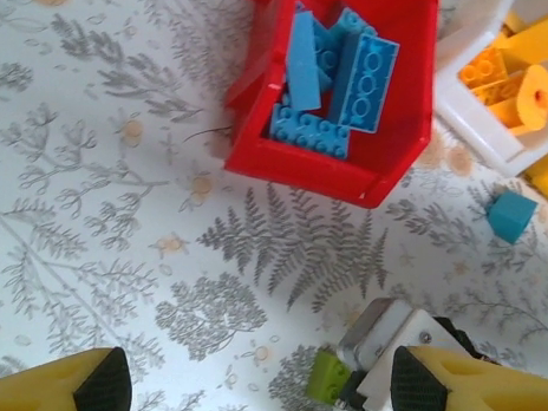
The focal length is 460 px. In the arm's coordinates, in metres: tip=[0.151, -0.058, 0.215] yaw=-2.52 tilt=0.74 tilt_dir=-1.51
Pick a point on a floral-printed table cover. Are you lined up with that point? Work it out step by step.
Floral-printed table cover: at (60, 214)
Spot straight below the gripper: (109, 307)
Gap right in the image ≈ -0.030 m
Gap up in the image ≈ 0.056 m
Image right, in the arm's axes = (cos(yaw), sin(yaw)) = (cos(-2.52), sin(-2.52)) = (-0.813, -0.582)
Image up, in the arm's axes = (-sin(yaw), cos(yaw)) = (0.582, -0.813)
Move = gap right * image right + gap up * image up = -0.030 * (-0.813, -0.582) + 0.056 * (0.582, -0.813) = (0.057, -0.028) m
Target = tip + move = (0.151, -0.058) + (0.057, -0.028) = (0.208, -0.086) m
Distance to move = sqrt(0.057^2 + (-0.028)^2) = 0.064 m
Lined up (within 0.02 m)? 0.064 >= 0.02, so no
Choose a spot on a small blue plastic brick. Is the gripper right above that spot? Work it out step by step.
Small blue plastic brick: at (511, 211)
Spot straight below the gripper: (109, 307)
Gap right in the image ≈ 0.339 m
Gap up in the image ≈ 0.070 m
Image right, in the arm's axes = (cos(yaw), sin(yaw)) = (cos(-2.52), sin(-2.52)) = (-0.813, -0.582)
Image up, in the arm's axes = (-sin(yaw), cos(yaw)) = (0.582, -0.813)
Move = gap right * image right + gap up * image up = 0.339 * (-0.813, -0.582) + 0.070 * (0.582, -0.813) = (-0.235, -0.254) m
Target = tip + move = (0.151, -0.058) + (-0.235, -0.254) = (-0.084, -0.312) m
Distance to move = sqrt((-0.235)^2 + (-0.254)^2) = 0.346 m
Lined up (within 0.02 m)? 0.346 >= 0.02, so no
